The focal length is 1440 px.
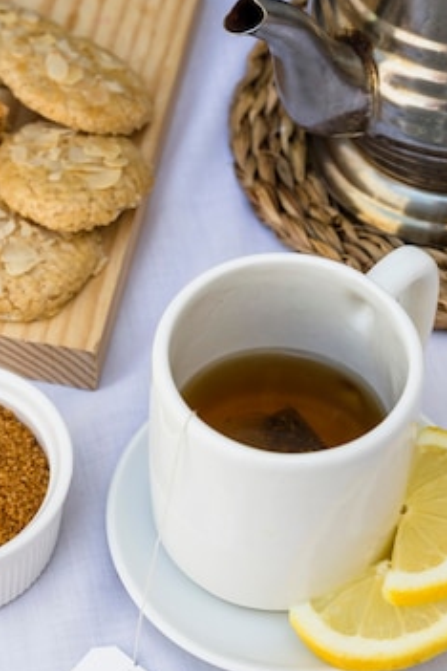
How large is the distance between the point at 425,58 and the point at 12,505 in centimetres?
34

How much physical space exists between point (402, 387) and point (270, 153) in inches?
12.7

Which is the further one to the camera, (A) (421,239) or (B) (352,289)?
(A) (421,239)

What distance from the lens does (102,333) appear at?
2.81 ft

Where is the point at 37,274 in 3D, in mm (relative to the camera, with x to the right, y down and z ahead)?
(-110, -36, 852)

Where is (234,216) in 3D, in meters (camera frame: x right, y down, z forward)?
(0.01, -0.08, 0.96)

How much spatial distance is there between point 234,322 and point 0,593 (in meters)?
0.19

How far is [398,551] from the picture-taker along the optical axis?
28.1 inches

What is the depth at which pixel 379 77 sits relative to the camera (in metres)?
0.83

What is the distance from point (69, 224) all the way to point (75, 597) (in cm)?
22

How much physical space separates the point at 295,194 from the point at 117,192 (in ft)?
0.43

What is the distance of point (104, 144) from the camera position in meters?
0.91

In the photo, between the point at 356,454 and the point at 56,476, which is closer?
the point at 356,454

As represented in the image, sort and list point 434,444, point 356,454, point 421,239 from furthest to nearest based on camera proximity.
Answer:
point 421,239
point 434,444
point 356,454

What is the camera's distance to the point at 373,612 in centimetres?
70

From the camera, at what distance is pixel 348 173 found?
0.94 m

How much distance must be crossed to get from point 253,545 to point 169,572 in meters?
0.09

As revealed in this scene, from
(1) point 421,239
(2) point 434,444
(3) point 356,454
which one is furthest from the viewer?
(1) point 421,239

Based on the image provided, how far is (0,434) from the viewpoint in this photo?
779 mm

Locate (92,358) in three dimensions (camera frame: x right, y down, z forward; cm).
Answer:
(-8, 1, 85)

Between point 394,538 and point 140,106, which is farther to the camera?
point 140,106

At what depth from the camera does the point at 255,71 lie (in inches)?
40.1

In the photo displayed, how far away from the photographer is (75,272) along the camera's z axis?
86 centimetres
